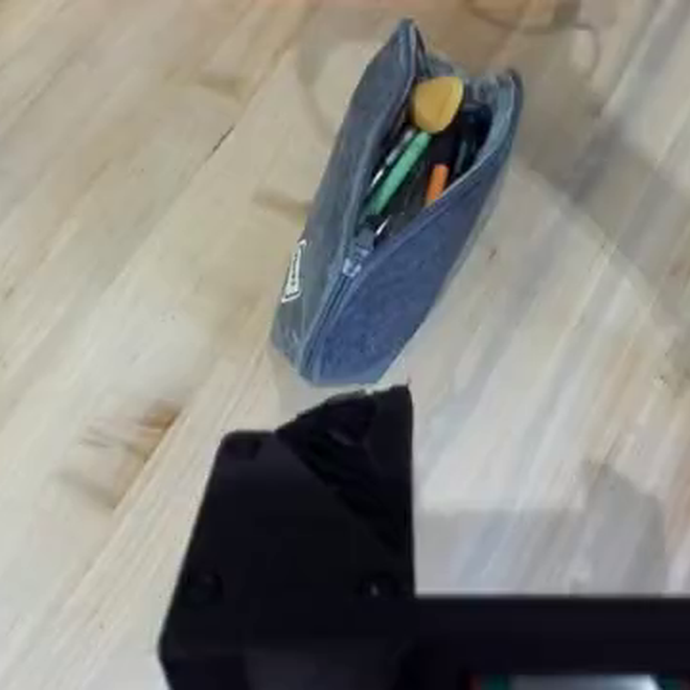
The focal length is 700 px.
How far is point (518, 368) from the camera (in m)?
0.455
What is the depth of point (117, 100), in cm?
50.8
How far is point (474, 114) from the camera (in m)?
0.469
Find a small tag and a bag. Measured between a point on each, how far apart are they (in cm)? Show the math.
Small tag: at (294, 269), depth ≈ 42.6 cm
Bag: at (363, 284), depth ≈ 38.0 cm
Offset across the image ≈ 4.8 cm
Depth offset = 42.6 - 38.0 = 4.6 cm
Distance = √(offset across the image² + depth offset²) = √(4.8² + 4.6²) = 6.6 cm
